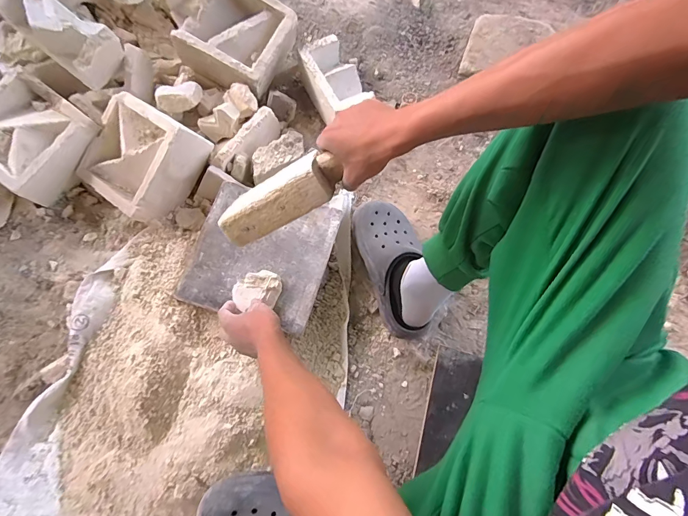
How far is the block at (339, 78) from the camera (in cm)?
84.1
